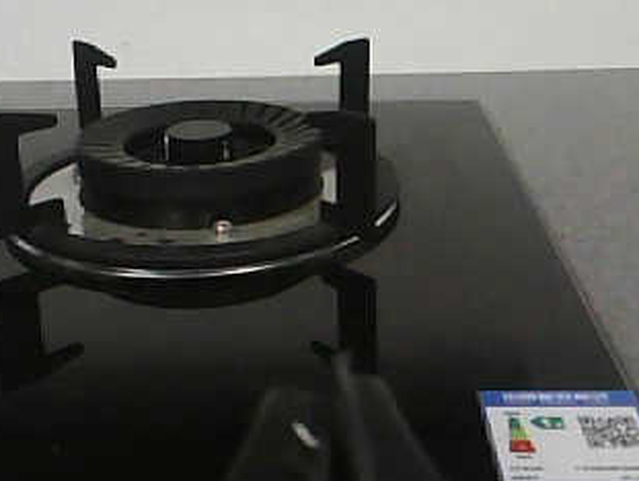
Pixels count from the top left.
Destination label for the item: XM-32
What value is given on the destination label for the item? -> The destination label gives the value XM-32.
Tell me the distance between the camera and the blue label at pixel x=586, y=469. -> 10.5 in
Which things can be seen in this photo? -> The photo shows a gas burner with black supports, a glossy black cooktop, a printed energy label, a grey countertop and dark gripper fingers.
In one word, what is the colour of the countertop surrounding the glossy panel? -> Grey
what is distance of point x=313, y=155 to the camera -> 17.0 in
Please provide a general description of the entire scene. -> A gas burner with upright black supports is set into a glossy black cooktop, which rests on a grey speckled surface in front of a pale wall. A printed label with a blue top edge lies at the lower right, and dark gripper fingers are visible at the bottom of the view.
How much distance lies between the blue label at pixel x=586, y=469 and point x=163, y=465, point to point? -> 4.4 in
